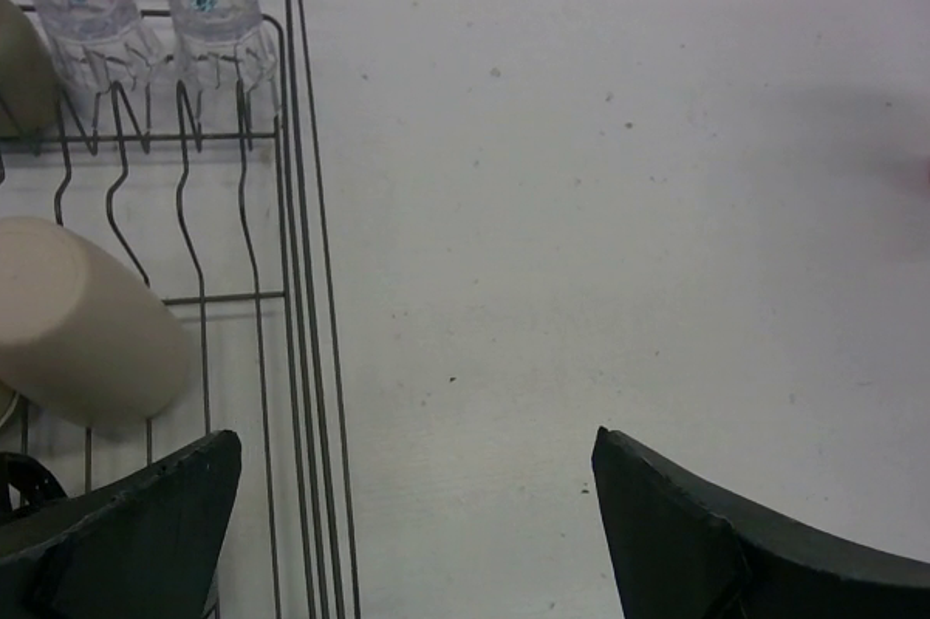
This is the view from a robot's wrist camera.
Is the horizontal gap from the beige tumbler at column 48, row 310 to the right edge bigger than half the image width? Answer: yes
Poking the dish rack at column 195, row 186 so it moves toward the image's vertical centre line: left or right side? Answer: left
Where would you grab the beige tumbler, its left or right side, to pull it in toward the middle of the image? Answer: right
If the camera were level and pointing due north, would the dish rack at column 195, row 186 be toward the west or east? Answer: west
